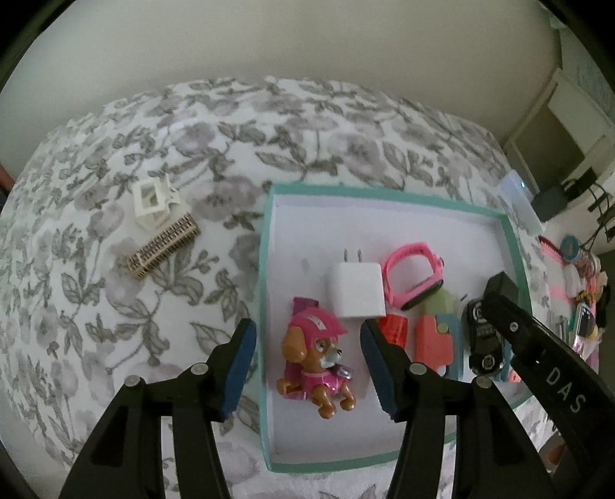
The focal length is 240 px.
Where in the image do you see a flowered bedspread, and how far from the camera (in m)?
[115, 307], 0.175 m

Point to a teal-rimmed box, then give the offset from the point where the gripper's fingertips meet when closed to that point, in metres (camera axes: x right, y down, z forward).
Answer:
(265, 269), offset (-0.031, -0.031, 0.049)

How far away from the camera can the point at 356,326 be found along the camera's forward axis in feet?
0.620

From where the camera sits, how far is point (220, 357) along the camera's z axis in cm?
8.4

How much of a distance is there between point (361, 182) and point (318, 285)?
128mm

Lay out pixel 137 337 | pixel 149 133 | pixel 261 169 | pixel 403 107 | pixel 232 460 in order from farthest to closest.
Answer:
pixel 403 107 > pixel 149 133 > pixel 261 169 > pixel 137 337 > pixel 232 460

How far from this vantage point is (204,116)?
0.273m

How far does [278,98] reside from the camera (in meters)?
0.296

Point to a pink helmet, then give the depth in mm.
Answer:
[314, 323], 143 mm

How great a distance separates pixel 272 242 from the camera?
0.209 metres

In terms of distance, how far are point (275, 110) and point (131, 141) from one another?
0.759 feet

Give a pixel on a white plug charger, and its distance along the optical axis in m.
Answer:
[359,290], 0.172 m

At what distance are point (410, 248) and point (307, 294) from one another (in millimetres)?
101

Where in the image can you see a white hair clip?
(152, 204)

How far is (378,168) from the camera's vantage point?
25.5 cm

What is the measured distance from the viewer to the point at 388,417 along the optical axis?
16.3 centimetres

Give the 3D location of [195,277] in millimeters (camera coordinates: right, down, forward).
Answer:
(-99, 12, 195)

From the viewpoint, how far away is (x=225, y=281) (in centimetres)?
19.6

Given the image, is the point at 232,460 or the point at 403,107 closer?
the point at 232,460

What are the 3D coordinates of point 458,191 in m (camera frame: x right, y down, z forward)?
(0.203, -0.097, 0.259)

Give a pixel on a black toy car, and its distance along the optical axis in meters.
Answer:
(484, 338), 0.143 meters

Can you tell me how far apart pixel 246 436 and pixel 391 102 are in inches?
19.52

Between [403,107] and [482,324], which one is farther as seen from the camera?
[403,107]
